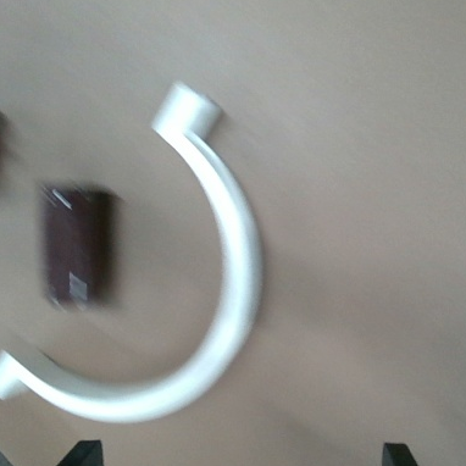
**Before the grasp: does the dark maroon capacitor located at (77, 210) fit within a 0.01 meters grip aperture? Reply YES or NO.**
NO.

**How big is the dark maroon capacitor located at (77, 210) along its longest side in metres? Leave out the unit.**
0.063

